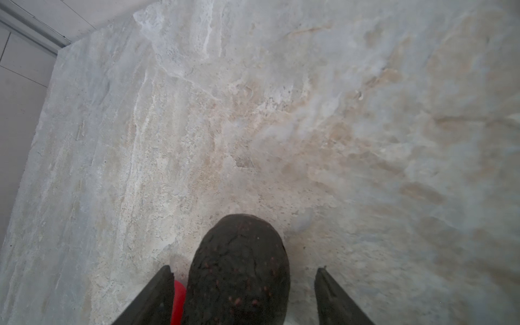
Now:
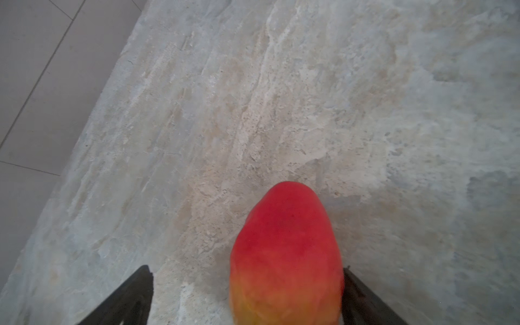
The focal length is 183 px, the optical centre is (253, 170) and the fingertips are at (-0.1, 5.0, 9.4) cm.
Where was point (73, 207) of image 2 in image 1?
[5, 311]
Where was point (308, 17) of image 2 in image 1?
[160, 106]
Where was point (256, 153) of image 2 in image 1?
[132, 243]
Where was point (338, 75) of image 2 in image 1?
[180, 163]
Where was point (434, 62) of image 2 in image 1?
[236, 149]
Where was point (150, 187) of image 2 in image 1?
[61, 283]
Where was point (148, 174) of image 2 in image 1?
[59, 270]
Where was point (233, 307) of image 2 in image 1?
out of view
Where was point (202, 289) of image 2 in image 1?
out of view
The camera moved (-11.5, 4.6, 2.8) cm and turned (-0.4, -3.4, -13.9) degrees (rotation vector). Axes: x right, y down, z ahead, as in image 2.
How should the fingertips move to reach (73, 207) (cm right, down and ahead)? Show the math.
In image 1: (5, 311)
Lens distortion: small
Corrected for the turn = (5, 311) rotated by (0.4, 3.4, 13.9) degrees = (11, 241)
Disparity in x = 11 − 73 = -62 px
Pixels from centre = 11 − 253 = -242 px
Depth = (focal length × move right − pixels from centre × move ahead) ÷ disparity = (183 × (-11.5) − (-242) × 2.8) ÷ (-62) = (-2104.5 − (-677.6)) ÷ (-62) = -1426.9 ÷ (-62) = 23.0 cm
Right of the camera ≈ -22.6 cm
Down from the camera ≈ 4.2 cm
From the fingertips = (right, down, depth) − fingertips = (-22.6, 4.2, 23.0) − (-0.1, 5.0, 9.4) = (-22.5, -0.8, 13.6) cm
Between the fingers? no
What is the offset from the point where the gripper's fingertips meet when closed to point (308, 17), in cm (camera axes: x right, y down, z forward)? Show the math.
In image 1: (160, 106)
Lens distortion: small
Corrected for the turn = (160, 106) rotated by (0.4, 3.4, 13.9) degrees = (191, 87)
Disparity in x = 191 − 308 = -117 px
Pixels from centre = 191 − 253 = -62 px
Depth = (focal length × move right − pixels from centre × move ahead) ÷ disparity = (183 × (-11.5) − (-62) × 2.8) ÷ (-117) = (-2104.5 − (-173.6)) ÷ (-117) = -1930.9 ÷ (-117) = 16.5 cm
Right of the camera ≈ 5.0 cm
Down from the camera ≈ -13.0 cm
From the fingertips = (right, down, depth) − fingertips = (5.0, -13.0, 16.5) − (-0.1, 5.0, 9.4) = (5.1, -18.0, 7.1) cm
Between the fingers? no
